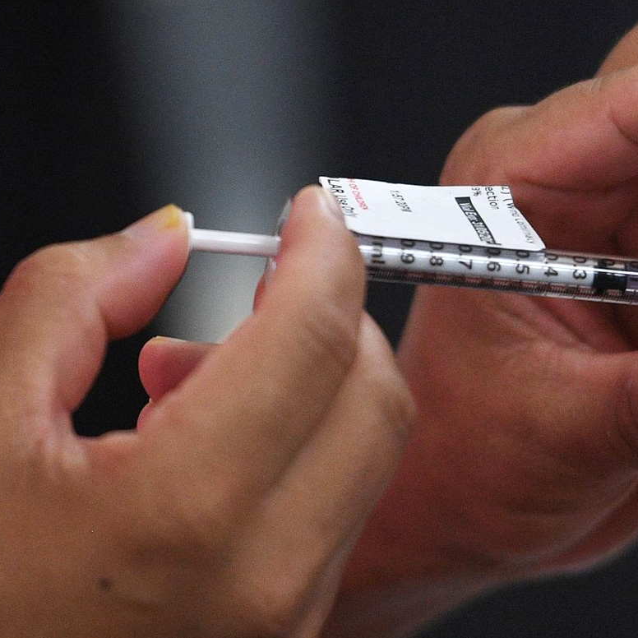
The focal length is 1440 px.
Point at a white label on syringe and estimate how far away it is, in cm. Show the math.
Location: (433, 213)
Opposite edges: (321, 183), (534, 229)
Size in pixels = sqrt((534 - 321)^2 + (229 - 183)^2) = 218 px
Actual size: about 4.2 cm
Depth = focal length * actual size / size in pixels = 1440 * 4.2 / 218 = 27.7 cm
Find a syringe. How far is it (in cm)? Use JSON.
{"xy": [520, 270], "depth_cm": 28.4}
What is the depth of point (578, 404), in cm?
33.6
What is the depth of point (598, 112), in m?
0.32
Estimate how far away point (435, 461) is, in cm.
38.5
